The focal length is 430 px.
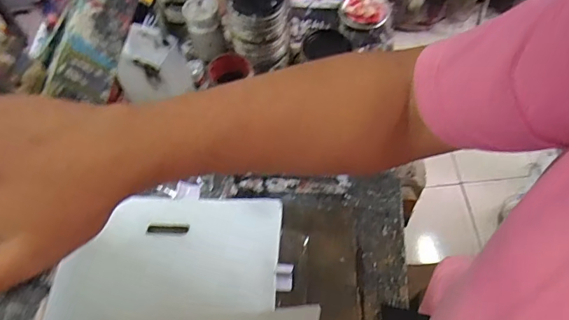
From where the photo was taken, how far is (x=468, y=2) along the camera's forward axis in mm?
2219

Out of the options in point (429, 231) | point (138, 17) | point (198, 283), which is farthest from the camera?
point (429, 231)

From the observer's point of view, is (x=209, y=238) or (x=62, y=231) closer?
(x=62, y=231)

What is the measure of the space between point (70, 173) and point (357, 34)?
80.6 centimetres

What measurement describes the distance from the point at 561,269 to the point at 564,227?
26mm

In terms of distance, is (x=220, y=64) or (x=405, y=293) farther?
(x=220, y=64)

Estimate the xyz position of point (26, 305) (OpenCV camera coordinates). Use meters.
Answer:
(-0.140, 0.080, 0.239)

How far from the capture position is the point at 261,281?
65.8cm

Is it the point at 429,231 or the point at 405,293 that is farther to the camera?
the point at 429,231

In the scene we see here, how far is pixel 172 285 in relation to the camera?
66.6cm

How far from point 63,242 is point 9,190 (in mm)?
37

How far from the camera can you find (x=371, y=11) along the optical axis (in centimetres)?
96.2

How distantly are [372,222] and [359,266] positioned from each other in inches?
3.20

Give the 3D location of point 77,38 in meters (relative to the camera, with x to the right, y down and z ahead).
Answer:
(-0.143, -0.083, 0.321)

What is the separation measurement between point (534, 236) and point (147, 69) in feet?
1.803

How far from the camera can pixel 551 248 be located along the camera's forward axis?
0.252 metres

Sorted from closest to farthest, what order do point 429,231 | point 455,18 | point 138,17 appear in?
point 138,17
point 429,231
point 455,18

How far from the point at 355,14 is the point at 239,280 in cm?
61.9

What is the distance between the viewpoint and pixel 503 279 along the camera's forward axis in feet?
0.959

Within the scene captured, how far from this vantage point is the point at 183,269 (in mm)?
675

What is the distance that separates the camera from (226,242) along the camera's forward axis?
2.309ft

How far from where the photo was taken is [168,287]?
2.186ft

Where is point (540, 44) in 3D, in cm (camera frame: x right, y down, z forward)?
(15.5, -6.9, 26.2)
